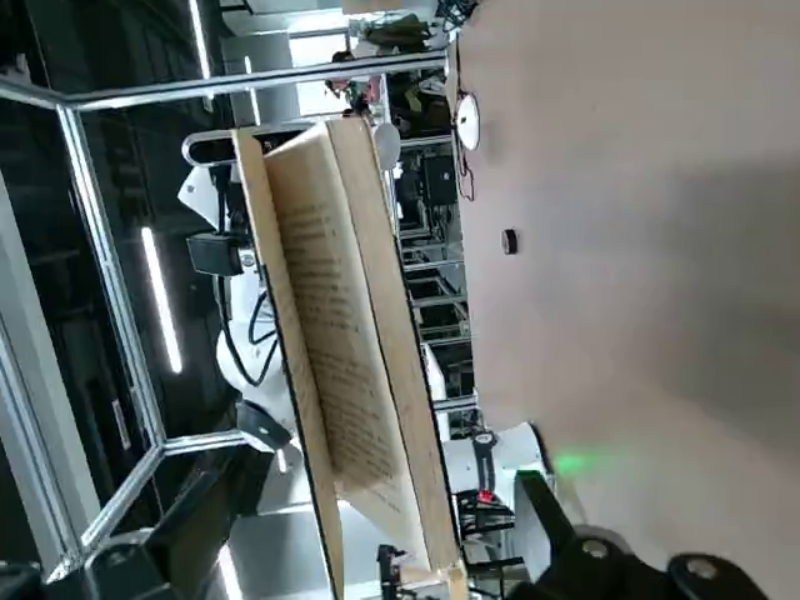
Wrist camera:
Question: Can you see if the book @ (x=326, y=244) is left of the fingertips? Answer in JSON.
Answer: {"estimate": true}

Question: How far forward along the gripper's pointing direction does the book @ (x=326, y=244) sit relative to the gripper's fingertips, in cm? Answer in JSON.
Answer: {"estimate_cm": 5.9}

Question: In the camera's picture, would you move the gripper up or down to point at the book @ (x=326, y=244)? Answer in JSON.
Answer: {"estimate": "up"}

